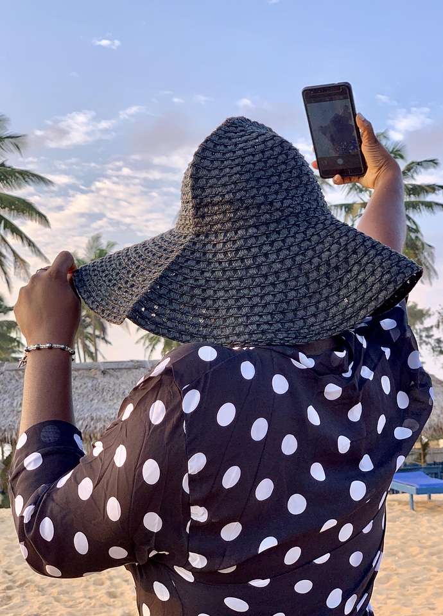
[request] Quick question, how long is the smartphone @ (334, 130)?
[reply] 16.3 centimeters.
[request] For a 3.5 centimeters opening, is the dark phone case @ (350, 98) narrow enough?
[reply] Nope.
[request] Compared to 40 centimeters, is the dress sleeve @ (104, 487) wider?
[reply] Nope.
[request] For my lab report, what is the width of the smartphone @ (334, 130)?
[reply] 7.8 centimeters.
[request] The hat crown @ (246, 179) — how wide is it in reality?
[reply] 15.9 centimeters.
